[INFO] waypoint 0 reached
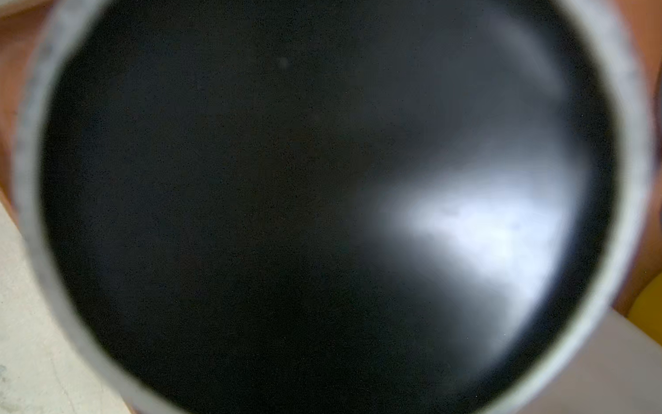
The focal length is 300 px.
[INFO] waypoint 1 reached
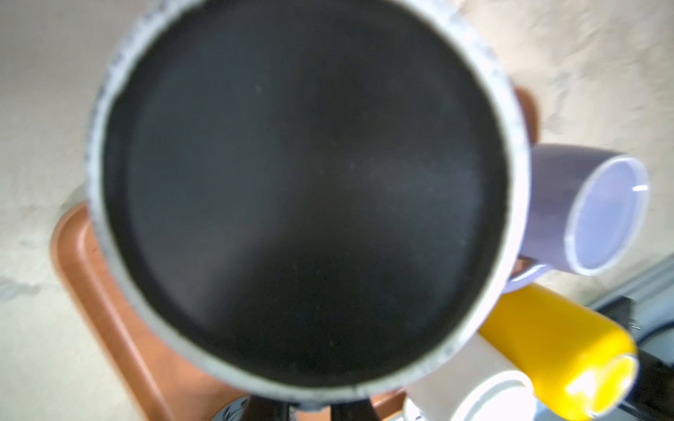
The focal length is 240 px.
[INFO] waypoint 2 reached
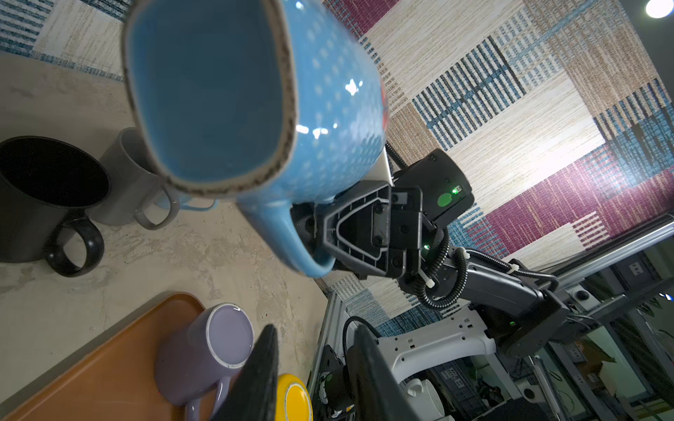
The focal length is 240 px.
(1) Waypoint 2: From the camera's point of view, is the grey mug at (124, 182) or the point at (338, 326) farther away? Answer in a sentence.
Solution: As for the point at (338, 326) and the grey mug at (124, 182), the farther away is the point at (338, 326).
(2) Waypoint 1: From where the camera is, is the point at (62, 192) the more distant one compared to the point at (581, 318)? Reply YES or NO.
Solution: NO.
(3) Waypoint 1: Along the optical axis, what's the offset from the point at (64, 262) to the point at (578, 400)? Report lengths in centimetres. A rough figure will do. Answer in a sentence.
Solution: The depth gap between the point at (64, 262) and the farther point at (578, 400) is 3 cm.
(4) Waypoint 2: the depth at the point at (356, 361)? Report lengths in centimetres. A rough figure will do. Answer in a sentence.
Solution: The z-distance from the camera to the point at (356, 361) is 9 cm.
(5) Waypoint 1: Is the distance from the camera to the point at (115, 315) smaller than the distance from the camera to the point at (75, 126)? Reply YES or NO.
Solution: NO.
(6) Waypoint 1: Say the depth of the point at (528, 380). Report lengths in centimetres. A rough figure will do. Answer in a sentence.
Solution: The camera's distance to the point at (528, 380) comes out to 18 cm.
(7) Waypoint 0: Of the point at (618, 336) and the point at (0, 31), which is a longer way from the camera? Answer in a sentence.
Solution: Between the point at (618, 336) and the point at (0, 31), the one lying at greater depth is the point at (618, 336).
